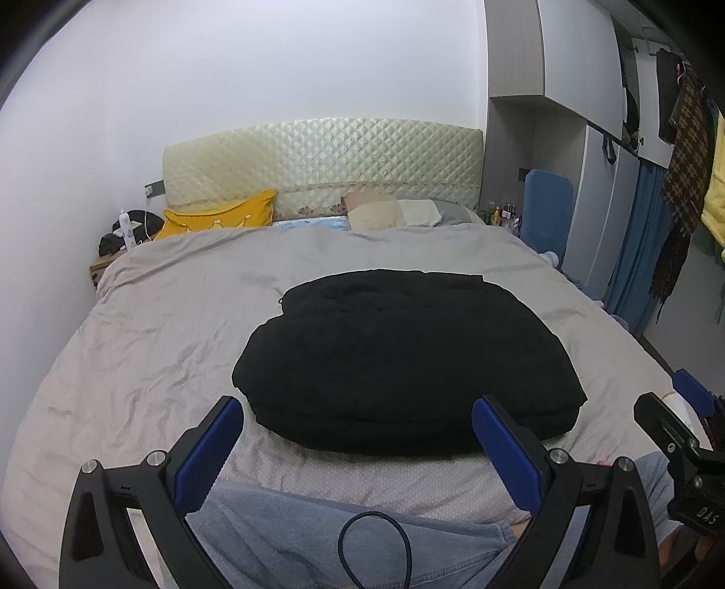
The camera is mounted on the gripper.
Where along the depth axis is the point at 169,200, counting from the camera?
117.4 cm
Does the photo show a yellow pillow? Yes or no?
Yes
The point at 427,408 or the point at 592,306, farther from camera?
The point at 592,306
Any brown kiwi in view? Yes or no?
No
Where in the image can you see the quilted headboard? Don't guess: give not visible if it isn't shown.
321,158
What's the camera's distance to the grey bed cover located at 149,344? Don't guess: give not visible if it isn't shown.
54.6 cm
